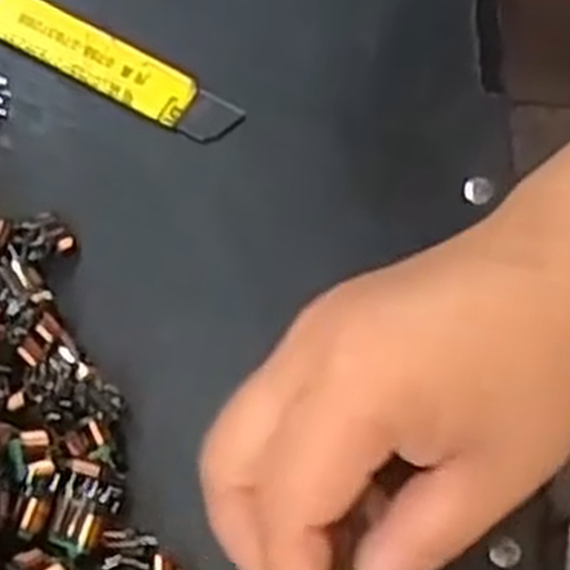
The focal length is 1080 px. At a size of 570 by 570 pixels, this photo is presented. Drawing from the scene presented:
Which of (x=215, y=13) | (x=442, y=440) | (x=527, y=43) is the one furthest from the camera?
(x=527, y=43)

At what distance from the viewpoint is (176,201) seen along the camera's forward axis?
367 mm

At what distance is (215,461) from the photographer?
0.920ft

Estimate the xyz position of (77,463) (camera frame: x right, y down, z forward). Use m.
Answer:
(-0.062, 0.053, 0.315)

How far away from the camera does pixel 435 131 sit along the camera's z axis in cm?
38.6

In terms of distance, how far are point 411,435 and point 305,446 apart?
26mm

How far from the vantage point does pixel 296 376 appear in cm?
27.0

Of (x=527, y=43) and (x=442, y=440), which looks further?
(x=527, y=43)

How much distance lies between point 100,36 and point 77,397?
0.446ft

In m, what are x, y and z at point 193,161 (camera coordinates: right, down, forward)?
(-0.032, -0.042, 0.374)

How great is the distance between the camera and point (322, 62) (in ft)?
1.292

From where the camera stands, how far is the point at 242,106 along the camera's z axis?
383mm

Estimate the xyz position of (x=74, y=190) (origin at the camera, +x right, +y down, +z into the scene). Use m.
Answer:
(-0.071, -0.032, 0.364)

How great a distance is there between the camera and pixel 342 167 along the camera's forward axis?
38.0cm

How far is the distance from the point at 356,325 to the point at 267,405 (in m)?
0.031

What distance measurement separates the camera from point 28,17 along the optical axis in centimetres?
38.6

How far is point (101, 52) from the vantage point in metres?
0.383

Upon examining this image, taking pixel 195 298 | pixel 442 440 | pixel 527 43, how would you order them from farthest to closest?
pixel 527 43 > pixel 195 298 > pixel 442 440

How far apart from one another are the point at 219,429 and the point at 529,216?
3.88 inches

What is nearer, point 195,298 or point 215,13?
point 195,298

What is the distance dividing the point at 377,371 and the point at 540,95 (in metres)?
0.990

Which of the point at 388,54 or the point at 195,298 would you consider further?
the point at 388,54

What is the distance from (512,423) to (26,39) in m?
0.223
